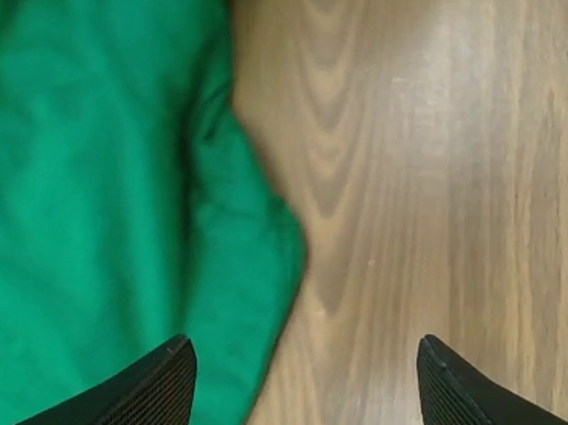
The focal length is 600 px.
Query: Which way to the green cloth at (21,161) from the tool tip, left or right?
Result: Left.
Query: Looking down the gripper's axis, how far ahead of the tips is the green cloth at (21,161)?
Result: ~9.1 centimetres.
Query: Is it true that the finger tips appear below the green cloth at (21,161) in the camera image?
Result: Yes.
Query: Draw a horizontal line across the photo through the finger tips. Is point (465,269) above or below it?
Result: Above.
